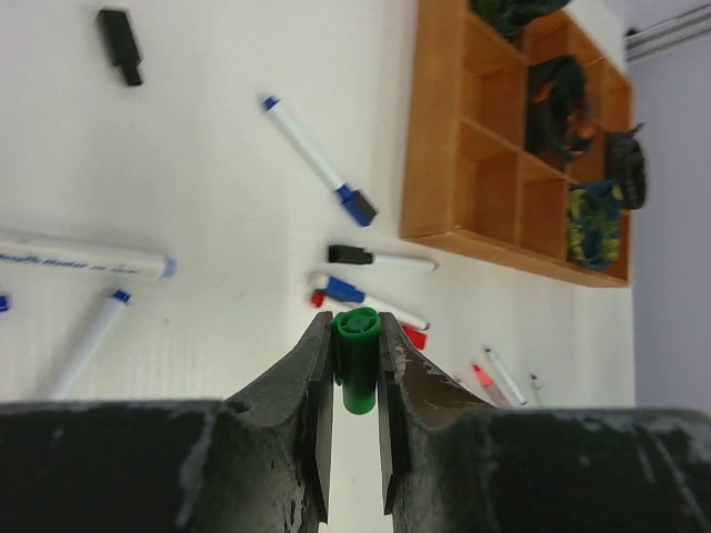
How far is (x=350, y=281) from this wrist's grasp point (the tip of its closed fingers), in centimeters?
15.2

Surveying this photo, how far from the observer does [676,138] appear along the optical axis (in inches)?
26.38

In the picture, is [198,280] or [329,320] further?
[198,280]

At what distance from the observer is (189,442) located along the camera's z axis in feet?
0.106

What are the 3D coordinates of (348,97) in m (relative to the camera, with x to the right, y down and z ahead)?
(-0.010, -0.119, 0.307)

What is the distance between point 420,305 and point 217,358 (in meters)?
0.167

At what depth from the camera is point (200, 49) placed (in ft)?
0.785

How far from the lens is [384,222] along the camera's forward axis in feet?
1.065

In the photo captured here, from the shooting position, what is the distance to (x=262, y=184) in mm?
261

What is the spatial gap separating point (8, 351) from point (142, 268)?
62mm

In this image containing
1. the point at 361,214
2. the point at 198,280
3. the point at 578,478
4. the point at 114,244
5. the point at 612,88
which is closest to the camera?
the point at 578,478

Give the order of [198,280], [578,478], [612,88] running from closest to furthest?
[578,478] → [198,280] → [612,88]

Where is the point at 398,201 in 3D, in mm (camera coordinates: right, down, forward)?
(28, -49, 334)

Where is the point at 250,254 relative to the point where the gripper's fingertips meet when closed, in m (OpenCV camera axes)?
(-0.063, -0.026, 0.105)

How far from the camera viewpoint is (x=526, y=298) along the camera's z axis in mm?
450

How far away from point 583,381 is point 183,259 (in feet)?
1.636

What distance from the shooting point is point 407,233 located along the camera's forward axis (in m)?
0.328

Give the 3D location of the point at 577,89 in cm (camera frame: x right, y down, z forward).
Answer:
(19.5, -16.0, 38.9)

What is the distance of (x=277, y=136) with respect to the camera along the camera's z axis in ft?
0.880

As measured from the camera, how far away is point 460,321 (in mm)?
378

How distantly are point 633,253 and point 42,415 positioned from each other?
825 mm

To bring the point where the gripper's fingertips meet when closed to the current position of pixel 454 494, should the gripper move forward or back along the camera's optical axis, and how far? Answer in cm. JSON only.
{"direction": "back", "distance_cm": 10.9}

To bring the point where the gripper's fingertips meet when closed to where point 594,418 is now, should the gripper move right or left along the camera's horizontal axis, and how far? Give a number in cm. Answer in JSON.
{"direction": "right", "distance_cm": 2.1}

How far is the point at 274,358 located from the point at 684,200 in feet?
2.280

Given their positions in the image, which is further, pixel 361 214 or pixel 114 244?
pixel 361 214

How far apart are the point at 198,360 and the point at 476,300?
252 millimetres

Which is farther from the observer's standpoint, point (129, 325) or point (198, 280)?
point (198, 280)
